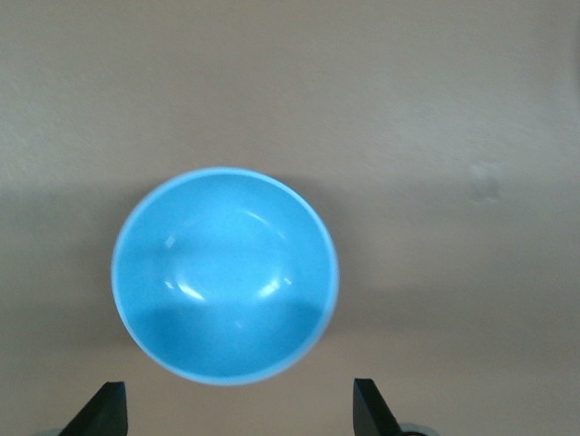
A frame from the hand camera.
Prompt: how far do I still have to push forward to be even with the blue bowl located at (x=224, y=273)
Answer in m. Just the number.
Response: 0.113

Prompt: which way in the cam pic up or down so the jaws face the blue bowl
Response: up

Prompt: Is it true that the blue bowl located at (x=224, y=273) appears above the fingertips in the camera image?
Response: Yep.

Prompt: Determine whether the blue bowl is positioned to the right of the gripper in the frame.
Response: Nope.

